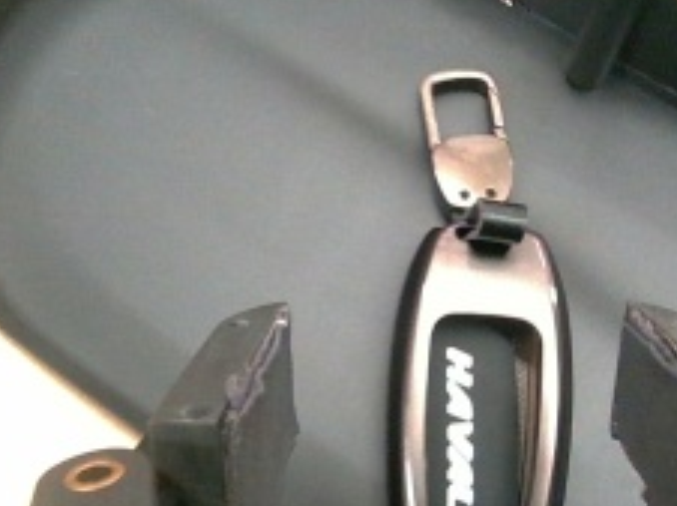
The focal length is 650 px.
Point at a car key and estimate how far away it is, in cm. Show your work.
Position in the image: (483, 321)
Edges: (398, 341), (568, 350)
Size in pixels = √((568 − 398)² + (350 − 341)²) = 170 px
Actual size ≈ 3.9 cm
Depth = focal length × actual size / size in pixels = 650 × 3.9 / 170 = 14.9 cm
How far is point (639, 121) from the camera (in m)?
0.18
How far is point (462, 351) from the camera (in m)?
0.15
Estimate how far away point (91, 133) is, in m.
0.18
